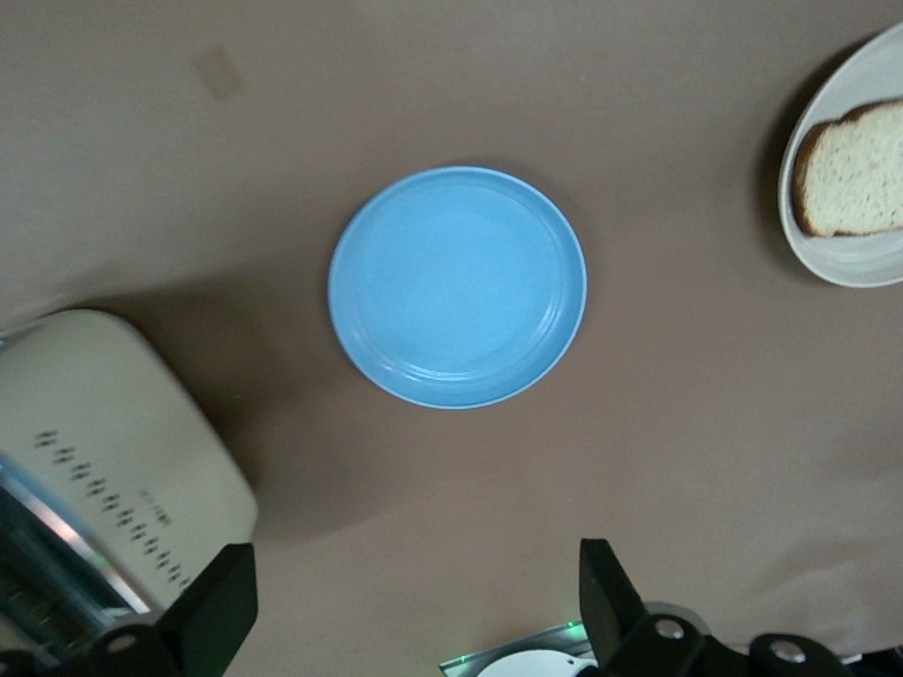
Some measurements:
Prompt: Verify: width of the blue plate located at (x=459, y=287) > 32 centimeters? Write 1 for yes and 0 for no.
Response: 0

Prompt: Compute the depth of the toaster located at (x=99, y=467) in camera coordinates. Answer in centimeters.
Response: Along the camera's viewing axis, the toaster located at (x=99, y=467) is 33.1 centimeters out.

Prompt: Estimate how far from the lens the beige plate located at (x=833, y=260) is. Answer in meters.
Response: The camera is separated from the beige plate located at (x=833, y=260) by 0.450 meters.

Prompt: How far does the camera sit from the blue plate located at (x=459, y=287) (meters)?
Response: Along the camera's viewing axis, the blue plate located at (x=459, y=287) is 0.437 meters out.

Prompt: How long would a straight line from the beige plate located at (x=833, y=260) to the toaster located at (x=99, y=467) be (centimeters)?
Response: The estimated distance from the toaster located at (x=99, y=467) to the beige plate located at (x=833, y=260) is 56.3 centimeters.

